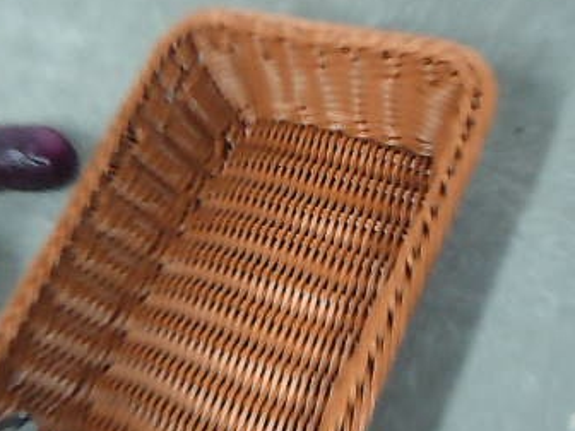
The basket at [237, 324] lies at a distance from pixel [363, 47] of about 0.152 metres.
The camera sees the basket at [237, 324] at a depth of 0.396 metres.
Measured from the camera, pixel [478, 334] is 0.364 metres away.
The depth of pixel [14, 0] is 0.588 metres.
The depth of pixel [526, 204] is 0.388 metres.
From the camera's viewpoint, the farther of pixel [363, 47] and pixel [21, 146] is pixel [21, 146].
